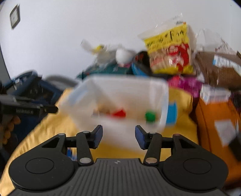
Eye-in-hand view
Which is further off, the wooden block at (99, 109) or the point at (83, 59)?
The point at (83, 59)

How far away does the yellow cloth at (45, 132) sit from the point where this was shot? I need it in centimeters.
36.4 centimeters

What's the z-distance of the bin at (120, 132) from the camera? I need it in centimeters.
24.5 centimeters

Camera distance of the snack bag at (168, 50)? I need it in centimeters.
42.0 centimeters

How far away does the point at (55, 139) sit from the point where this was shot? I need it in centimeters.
7.6 centimeters

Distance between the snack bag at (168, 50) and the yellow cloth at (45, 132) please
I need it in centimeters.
62.0 centimeters

